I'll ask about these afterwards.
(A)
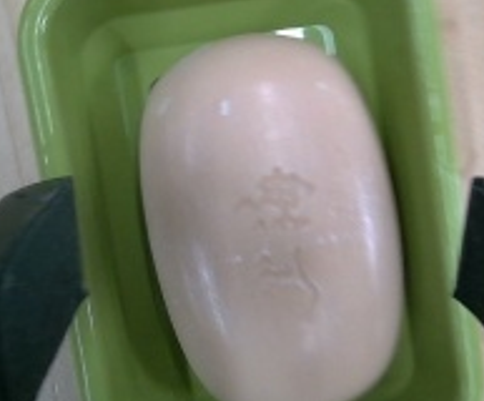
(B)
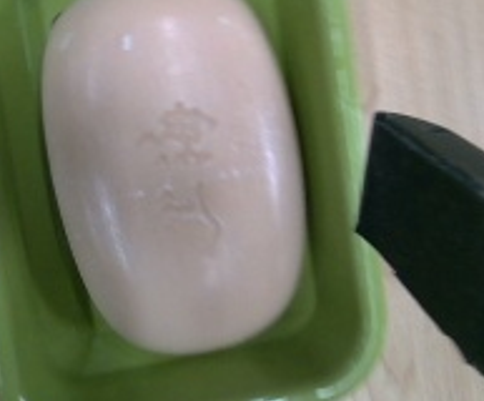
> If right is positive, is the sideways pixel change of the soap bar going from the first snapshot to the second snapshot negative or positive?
negative
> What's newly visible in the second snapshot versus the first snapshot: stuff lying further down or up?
down
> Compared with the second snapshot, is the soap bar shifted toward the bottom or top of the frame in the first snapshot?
bottom
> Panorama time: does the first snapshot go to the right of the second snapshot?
no
